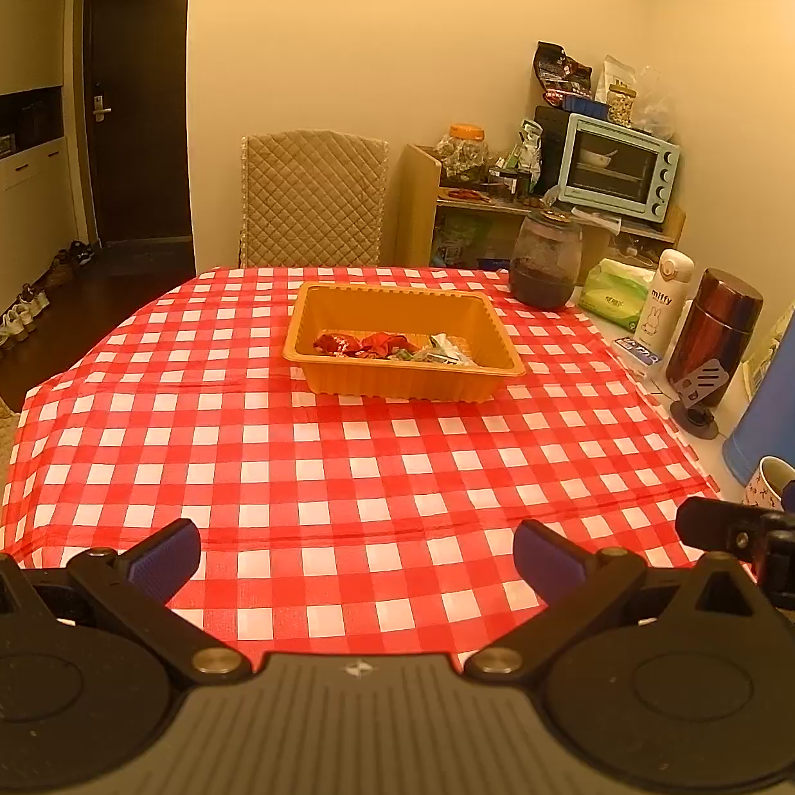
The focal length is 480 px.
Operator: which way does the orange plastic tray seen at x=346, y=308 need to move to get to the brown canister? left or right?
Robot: right
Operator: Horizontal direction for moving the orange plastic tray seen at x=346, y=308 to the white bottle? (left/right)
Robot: right
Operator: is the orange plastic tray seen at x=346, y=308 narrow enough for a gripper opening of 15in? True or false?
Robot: True.
